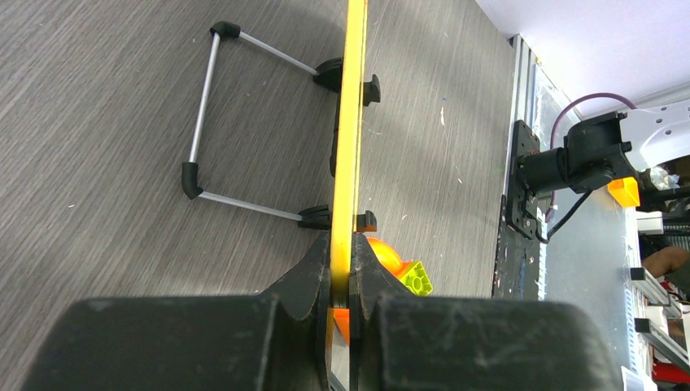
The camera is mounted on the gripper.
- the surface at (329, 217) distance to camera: 0.287 m
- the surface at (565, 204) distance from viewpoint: 0.652 m
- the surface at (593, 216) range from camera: 0.725 m
